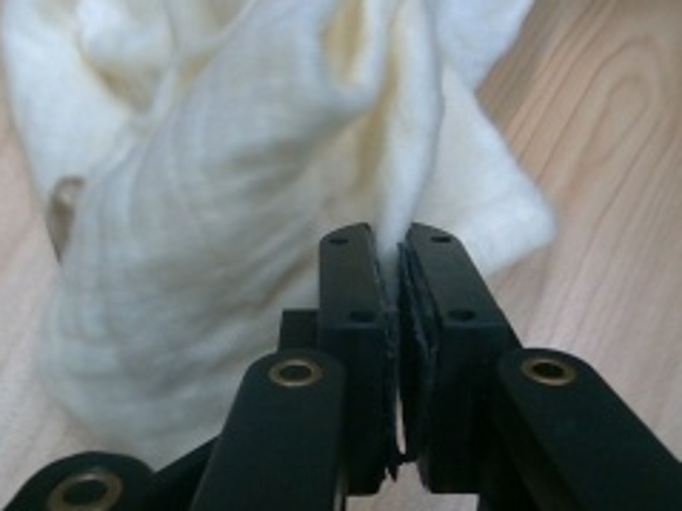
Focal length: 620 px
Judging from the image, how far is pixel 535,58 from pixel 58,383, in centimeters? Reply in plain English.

The vector from pixel 535,58 to pixel 58,383 has a length of 13.7 cm.

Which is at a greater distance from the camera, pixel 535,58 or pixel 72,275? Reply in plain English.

Of pixel 535,58 and pixel 72,275, the one farther from the camera is pixel 535,58.

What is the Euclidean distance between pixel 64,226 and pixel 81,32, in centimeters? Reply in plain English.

The real-world distance between pixel 64,226 and pixel 81,32 is approximately 4.4 cm.

